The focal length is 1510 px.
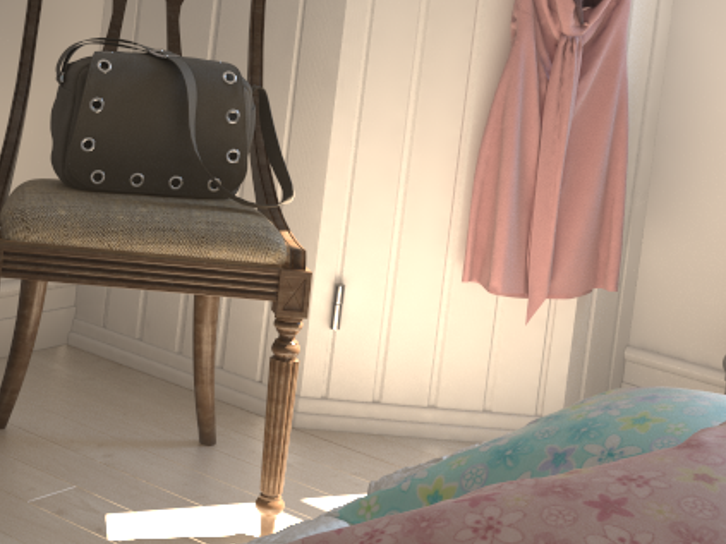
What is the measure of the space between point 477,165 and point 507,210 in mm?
97

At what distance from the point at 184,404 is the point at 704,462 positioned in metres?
2.21

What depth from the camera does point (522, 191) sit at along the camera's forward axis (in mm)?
2915

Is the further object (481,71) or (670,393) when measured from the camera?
(481,71)

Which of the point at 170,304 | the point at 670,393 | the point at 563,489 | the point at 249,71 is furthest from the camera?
the point at 170,304

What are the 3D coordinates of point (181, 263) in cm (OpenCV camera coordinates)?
(-27, -1, 231)

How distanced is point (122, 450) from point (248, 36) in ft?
2.71

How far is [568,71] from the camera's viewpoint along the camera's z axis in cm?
286

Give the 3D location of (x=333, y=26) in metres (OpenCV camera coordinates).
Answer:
(-0.05, -0.46, 2.83)

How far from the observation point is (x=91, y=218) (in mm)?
2287

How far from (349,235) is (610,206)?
507 mm

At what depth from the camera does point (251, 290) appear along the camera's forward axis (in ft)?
7.71

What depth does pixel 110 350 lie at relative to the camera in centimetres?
320

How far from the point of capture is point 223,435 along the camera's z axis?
9.40 feet

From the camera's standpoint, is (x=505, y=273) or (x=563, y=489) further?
(x=505, y=273)

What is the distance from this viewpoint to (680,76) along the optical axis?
317 centimetres

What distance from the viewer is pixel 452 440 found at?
3.04 metres

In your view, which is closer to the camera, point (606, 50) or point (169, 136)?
point (169, 136)

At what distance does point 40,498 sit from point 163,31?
1.05 meters

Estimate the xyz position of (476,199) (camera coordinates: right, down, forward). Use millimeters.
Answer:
(209, -136, 2891)

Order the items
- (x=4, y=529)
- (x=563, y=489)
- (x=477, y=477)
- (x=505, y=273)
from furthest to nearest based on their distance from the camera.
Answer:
(x=505, y=273) > (x=4, y=529) > (x=477, y=477) > (x=563, y=489)

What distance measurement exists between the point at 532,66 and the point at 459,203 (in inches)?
11.9

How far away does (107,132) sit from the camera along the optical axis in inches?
93.0
